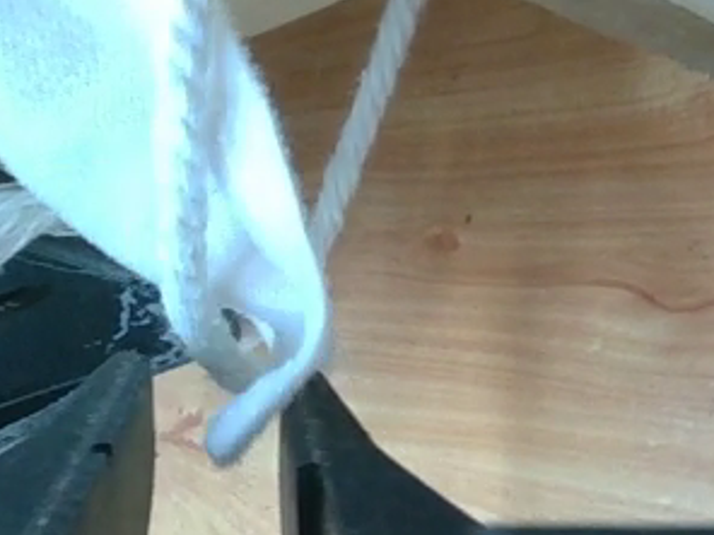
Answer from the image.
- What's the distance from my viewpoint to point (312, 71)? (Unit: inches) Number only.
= 11.4
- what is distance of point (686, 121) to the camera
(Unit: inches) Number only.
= 8.3
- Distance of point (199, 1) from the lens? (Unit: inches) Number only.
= 5.4
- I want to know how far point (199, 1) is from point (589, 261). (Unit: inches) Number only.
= 4.6
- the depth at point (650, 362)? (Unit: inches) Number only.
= 8.4
